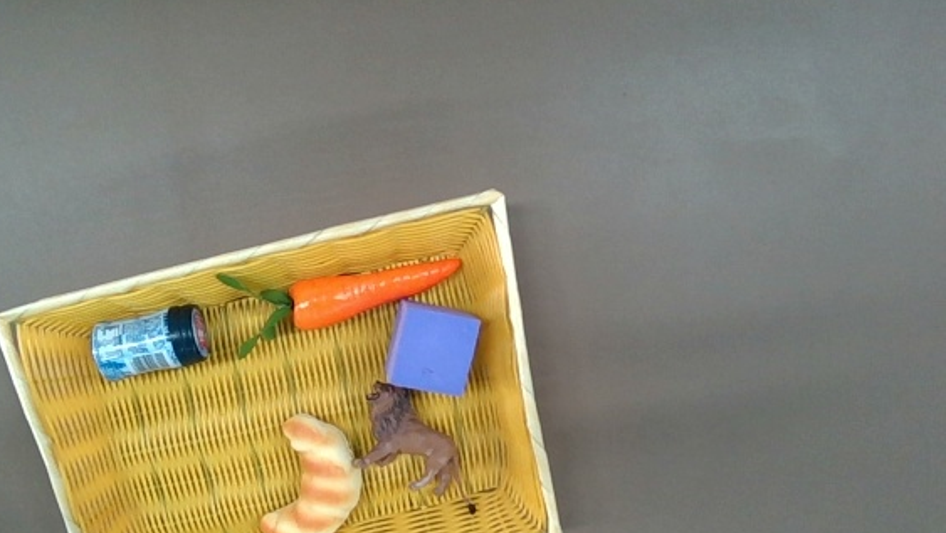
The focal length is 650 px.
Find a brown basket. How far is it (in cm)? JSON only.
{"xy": [170, 461], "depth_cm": 56.8}
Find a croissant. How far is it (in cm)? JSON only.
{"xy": [331, 480], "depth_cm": 54.6}
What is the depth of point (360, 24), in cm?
52.1
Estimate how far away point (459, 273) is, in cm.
55.2
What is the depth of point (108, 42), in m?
0.514
